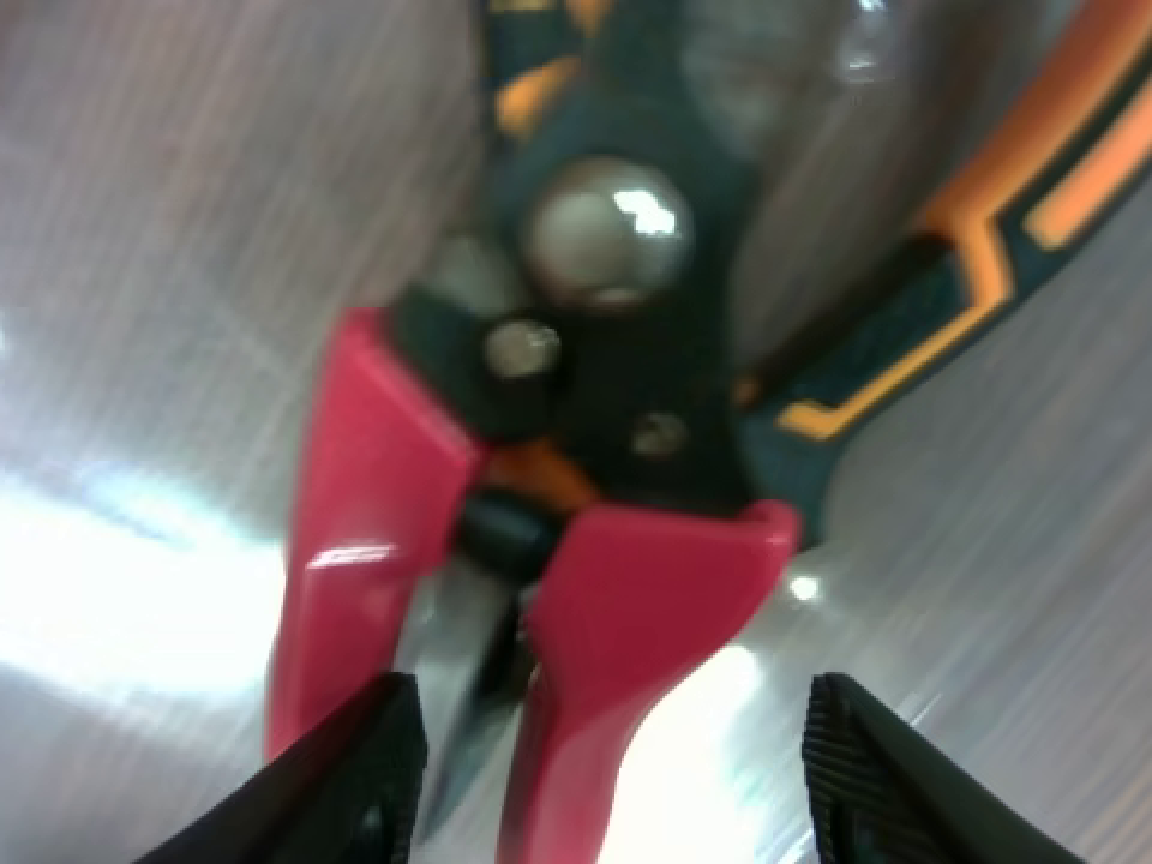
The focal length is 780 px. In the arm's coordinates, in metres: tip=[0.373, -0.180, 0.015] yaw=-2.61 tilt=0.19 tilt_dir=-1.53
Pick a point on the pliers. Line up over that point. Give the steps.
Pliers: at (548, 435)
Going straight down, the gripper lands at: (612, 710)
Gap right in the image ≈ -0.007 m
Gap up in the image ≈ 0.038 m
Image right, in the arm's axes = (cos(yaw), sin(yaw)) = (cos(-2.61), sin(-2.61)) = (-0.862, -0.507)
Image up, in the arm's axes = (-sin(yaw), cos(yaw)) = (0.507, -0.862)
Move = gap right · image right + gap up · image up = -0.007 · (-0.862, -0.507) + 0.038 · (0.507, -0.862) = (0.025, -0.029) m
New position = tip + move = (0.373, -0.180) + (0.025, -0.029) = (0.398, -0.209) m
Length of the move = √(0.025² + (-0.029)²) = 0.038 m
Lined up before moving (within 0.02 m)? 0.038 ≥ 0.02, so no
